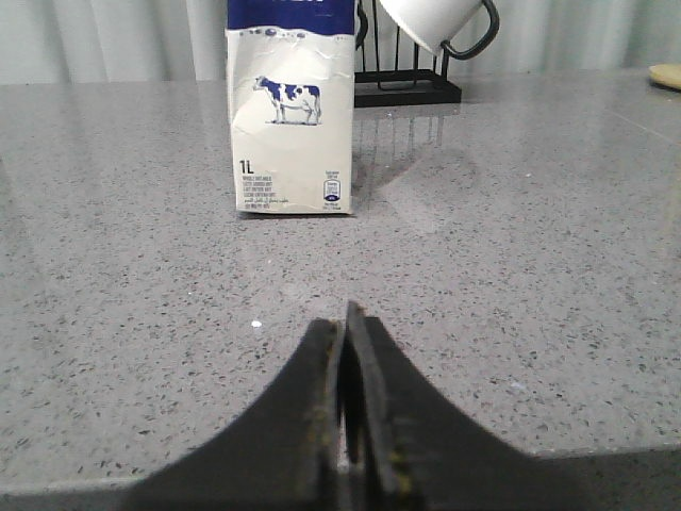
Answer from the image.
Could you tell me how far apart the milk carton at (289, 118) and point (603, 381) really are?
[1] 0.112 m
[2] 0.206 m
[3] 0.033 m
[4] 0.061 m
[2]
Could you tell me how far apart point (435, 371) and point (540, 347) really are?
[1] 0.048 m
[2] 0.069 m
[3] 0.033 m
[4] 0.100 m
[1]
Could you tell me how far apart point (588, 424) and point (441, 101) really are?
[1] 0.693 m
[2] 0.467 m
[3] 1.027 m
[2]
